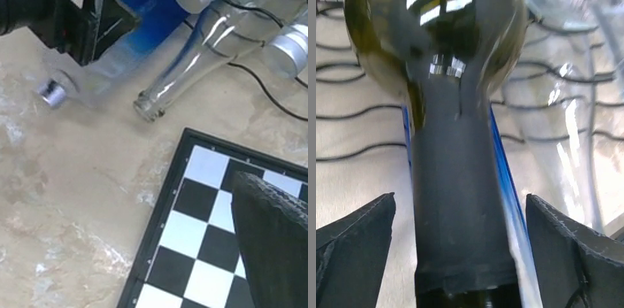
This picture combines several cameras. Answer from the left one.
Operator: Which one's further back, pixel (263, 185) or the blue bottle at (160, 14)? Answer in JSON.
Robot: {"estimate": "blue bottle at (160, 14)"}
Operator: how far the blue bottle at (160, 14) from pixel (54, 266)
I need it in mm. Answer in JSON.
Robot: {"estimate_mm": 282}
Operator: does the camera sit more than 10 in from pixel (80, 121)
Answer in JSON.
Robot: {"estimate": true}
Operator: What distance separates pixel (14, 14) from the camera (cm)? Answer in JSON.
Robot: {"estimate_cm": 36.7}
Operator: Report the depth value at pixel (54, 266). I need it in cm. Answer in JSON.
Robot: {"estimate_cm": 47.9}
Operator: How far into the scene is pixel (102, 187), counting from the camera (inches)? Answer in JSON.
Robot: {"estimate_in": 20.1}
